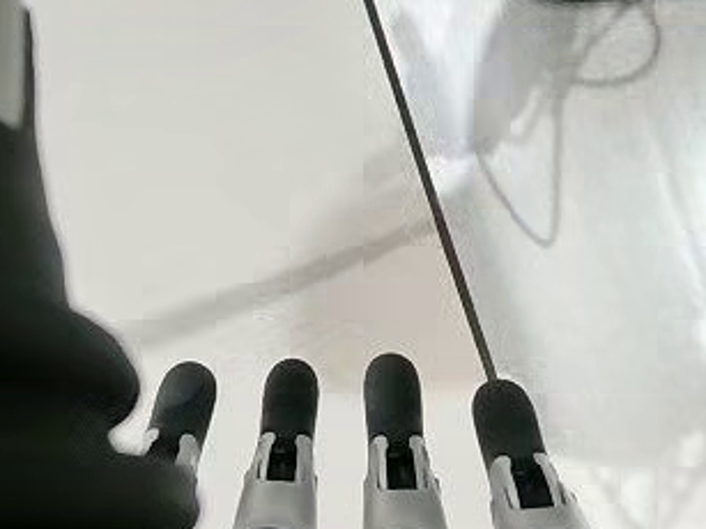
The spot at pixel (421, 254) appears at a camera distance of 51.4 centimeters.
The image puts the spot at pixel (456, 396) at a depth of 49.7 centimeters.
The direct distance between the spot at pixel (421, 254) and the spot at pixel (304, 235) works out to 16.5 centimeters.
